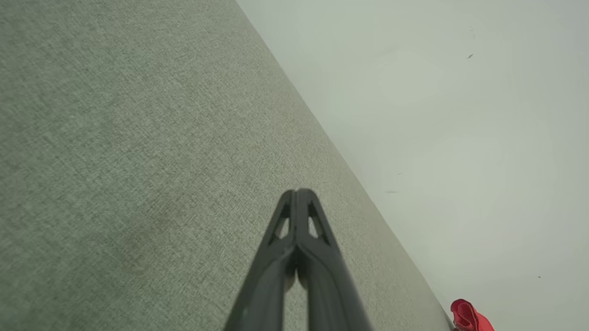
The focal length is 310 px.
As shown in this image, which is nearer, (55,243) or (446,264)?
(55,243)

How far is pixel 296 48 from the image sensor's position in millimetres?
531

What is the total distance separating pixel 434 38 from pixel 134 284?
1.764ft

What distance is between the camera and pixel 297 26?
51.4cm

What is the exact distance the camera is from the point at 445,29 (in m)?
0.49

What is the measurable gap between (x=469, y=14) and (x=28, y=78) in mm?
556

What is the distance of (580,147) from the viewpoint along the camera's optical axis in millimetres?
542

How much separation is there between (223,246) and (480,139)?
1.827 feet

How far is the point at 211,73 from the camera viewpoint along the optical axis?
22.6 cm

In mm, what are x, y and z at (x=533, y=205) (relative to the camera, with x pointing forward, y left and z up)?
(607, -477, -79)

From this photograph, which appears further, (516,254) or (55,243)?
(516,254)

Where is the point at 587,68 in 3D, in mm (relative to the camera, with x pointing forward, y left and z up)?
(487, -478, 159)

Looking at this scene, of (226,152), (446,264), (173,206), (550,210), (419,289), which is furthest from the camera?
(446,264)

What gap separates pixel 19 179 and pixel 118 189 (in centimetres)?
3.5

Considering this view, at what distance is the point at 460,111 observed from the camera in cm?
54.5

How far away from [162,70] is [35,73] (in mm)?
70

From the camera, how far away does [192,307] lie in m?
0.14

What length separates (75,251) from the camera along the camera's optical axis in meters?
0.11

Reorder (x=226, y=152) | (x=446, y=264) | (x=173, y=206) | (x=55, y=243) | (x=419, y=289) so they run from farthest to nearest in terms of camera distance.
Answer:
(x=446, y=264)
(x=419, y=289)
(x=226, y=152)
(x=173, y=206)
(x=55, y=243)

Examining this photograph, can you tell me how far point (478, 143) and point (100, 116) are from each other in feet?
1.99

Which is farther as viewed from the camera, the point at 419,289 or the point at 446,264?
the point at 446,264

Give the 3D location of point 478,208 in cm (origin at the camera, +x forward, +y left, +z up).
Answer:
(63.0, -37.6, -8.9)

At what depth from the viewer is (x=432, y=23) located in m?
0.49
